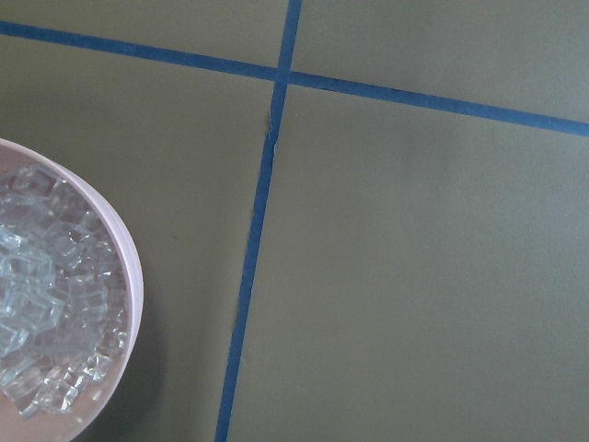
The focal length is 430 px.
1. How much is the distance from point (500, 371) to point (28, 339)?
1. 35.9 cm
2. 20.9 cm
1
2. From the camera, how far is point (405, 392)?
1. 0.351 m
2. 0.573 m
1
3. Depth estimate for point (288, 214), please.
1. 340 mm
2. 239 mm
1
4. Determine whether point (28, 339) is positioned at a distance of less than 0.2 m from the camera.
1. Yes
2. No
2
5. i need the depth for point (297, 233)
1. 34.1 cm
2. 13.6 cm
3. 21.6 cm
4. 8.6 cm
1
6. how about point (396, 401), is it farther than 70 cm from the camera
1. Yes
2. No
2
